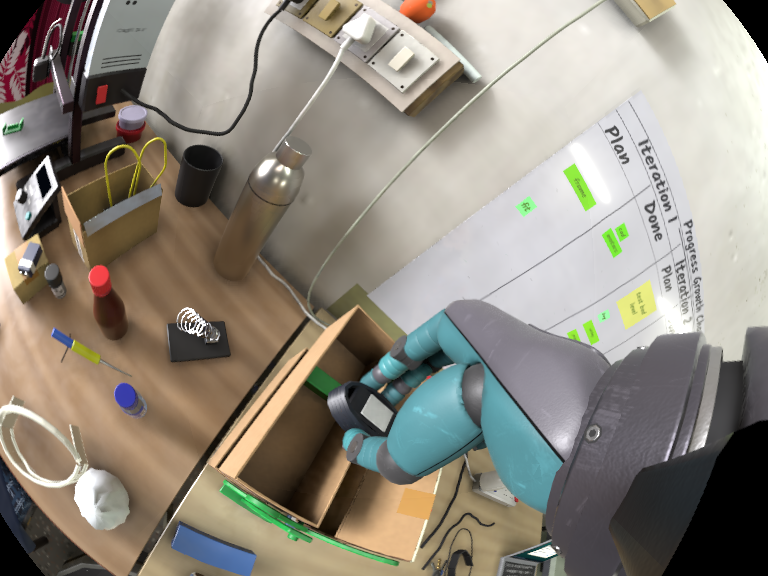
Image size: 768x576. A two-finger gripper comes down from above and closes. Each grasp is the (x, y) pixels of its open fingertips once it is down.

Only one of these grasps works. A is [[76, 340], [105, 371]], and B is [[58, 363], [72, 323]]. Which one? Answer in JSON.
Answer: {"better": "B", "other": "finger_hits_object"}

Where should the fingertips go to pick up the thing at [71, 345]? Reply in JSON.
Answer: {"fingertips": [[85, 334], [96, 378]]}

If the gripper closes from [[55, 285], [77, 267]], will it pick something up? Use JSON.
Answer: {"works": false, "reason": "finger_hits_object"}

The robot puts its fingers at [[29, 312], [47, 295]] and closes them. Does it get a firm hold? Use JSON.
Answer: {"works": false, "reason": "misses"}

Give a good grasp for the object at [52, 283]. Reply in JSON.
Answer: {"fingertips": [[46, 292], [68, 275]]}

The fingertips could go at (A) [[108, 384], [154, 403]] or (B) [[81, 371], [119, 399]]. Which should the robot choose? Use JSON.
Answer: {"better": "A", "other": "finger_hits_object"}

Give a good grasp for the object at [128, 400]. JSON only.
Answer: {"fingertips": [[118, 414], [141, 385]]}

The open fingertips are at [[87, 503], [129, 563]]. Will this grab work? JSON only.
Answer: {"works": false, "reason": "finger_hits_object"}

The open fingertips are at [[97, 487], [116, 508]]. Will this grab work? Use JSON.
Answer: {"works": false, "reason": "too_narrow"}

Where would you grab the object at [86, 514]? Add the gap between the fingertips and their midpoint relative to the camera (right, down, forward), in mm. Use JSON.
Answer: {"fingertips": [[81, 472], [123, 528]], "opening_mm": 75, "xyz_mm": [-301, 228, 97]}

